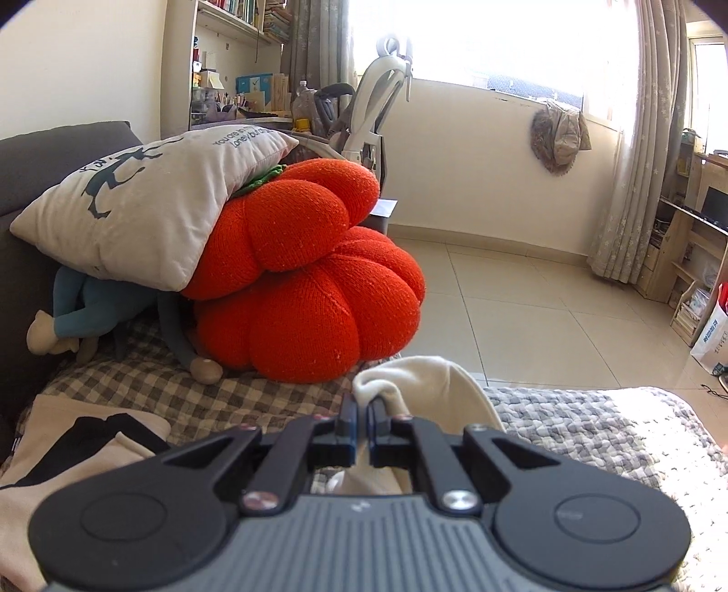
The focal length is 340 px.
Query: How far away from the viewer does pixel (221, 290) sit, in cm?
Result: Maybe 40.2 cm.
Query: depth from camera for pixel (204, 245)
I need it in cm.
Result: 35.3 cm, roughly.
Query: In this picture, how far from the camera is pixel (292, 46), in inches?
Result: 57.1 in.
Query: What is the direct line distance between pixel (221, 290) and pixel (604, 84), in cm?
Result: Estimated: 261.9 cm.
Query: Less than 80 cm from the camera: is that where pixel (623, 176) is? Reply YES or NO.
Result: NO
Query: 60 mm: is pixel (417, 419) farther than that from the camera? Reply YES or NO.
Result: YES
